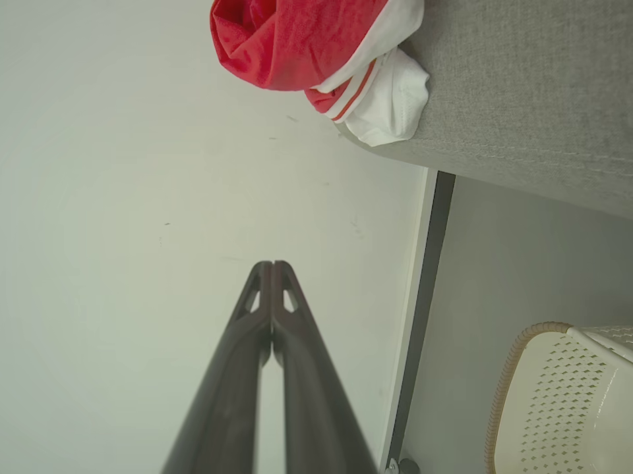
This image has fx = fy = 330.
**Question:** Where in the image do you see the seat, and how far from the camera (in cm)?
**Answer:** (555, 86), 14 cm

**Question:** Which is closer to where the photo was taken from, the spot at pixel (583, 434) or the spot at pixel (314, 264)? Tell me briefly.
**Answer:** Closer: the spot at pixel (583, 434)

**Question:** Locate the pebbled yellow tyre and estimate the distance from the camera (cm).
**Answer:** I can't tell, because I don't see any pebbled yellow tyre.

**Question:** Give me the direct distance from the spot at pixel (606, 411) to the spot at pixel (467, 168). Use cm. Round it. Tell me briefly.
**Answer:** Around 44 cm.

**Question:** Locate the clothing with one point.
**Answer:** (298, 39)

